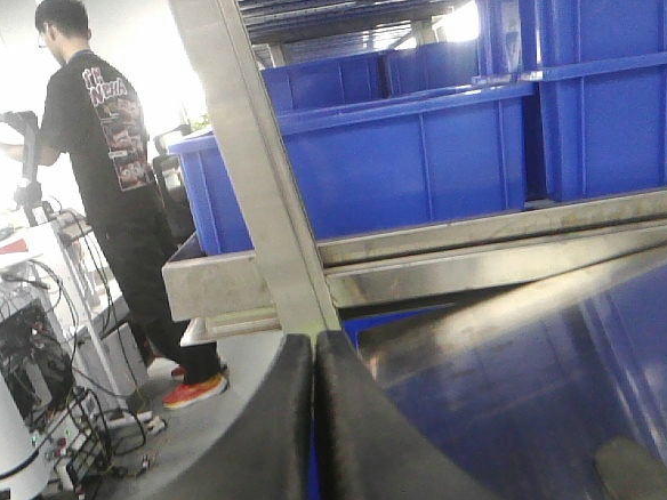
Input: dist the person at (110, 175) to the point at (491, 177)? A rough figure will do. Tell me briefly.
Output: 151 centimeters or so.
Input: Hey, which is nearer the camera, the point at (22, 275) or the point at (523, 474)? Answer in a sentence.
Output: The closer one is the point at (523, 474).
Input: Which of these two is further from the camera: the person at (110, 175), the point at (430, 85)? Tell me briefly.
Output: Probably the person at (110, 175).
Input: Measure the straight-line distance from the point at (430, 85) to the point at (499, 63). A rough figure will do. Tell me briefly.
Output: Looks like 23 centimeters.
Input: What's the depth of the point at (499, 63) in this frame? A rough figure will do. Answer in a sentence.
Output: I'd say 84 centimeters.
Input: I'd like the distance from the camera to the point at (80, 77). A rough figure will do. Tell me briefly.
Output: Roughly 181 centimeters.
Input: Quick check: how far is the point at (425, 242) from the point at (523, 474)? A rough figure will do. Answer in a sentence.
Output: That's roughly 35 centimeters.
